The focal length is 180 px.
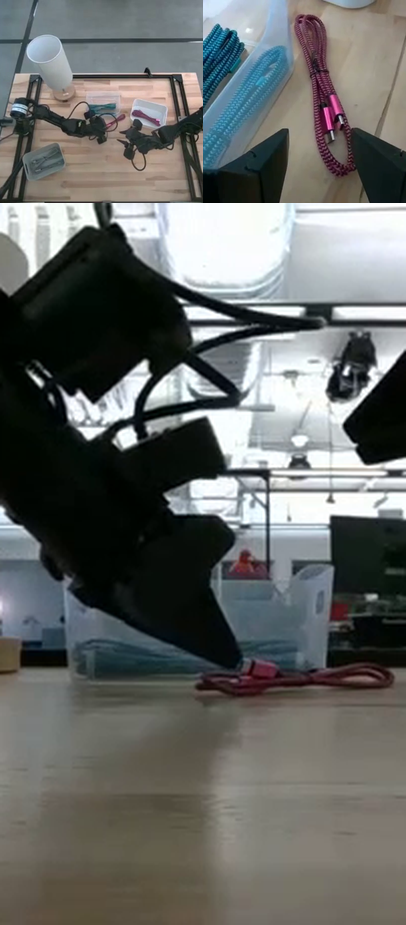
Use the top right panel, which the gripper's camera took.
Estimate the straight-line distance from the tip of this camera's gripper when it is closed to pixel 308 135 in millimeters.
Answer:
27

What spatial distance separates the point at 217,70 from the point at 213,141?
6.4cm

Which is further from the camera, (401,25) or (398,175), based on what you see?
(401,25)

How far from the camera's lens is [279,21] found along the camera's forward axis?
0.651ft

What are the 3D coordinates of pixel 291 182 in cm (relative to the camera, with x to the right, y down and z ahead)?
(-0.9, 5.4, 12.1)

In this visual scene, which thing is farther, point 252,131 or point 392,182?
point 252,131

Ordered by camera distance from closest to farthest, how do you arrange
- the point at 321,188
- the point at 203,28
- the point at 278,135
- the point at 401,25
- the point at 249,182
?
the point at 249,182 → the point at 278,135 → the point at 321,188 → the point at 401,25 → the point at 203,28

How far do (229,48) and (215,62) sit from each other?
0.018 meters

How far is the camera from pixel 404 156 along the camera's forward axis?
0.227 feet

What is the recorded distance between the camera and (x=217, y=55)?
0.161m

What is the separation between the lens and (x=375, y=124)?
13.1cm

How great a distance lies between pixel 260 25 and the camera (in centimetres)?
20.8

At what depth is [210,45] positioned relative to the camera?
162 mm

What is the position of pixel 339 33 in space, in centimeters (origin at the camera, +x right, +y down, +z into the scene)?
(3.5, -6.7, 18.1)

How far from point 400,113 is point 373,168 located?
0.071 metres

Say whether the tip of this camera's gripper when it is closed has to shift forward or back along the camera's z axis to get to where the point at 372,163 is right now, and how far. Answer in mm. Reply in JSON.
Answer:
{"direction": "back", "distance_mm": 31}

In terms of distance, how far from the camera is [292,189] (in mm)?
119

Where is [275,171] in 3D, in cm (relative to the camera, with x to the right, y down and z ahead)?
(-1.3, 3.0, 7.9)

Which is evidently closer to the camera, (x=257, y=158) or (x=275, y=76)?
(x=257, y=158)

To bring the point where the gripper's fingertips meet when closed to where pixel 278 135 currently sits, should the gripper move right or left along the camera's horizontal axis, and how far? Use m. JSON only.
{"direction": "left", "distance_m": 0.022}

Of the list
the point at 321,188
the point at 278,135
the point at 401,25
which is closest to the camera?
the point at 278,135

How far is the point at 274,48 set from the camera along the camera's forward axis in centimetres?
15.7

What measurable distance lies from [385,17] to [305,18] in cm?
8.0

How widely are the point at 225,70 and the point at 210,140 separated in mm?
67

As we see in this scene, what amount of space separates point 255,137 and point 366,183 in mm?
88

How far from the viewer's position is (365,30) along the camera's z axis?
178mm

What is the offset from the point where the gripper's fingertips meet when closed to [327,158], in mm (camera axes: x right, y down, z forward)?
(7, 18, 12)
